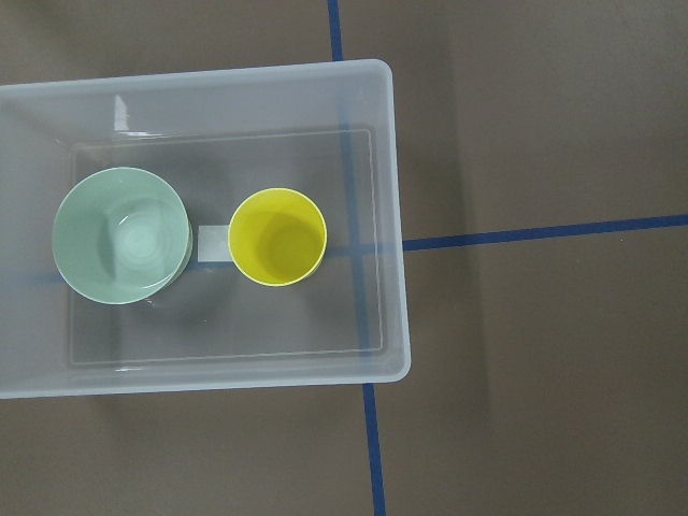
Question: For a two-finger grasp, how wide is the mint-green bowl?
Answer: 0.12 metres

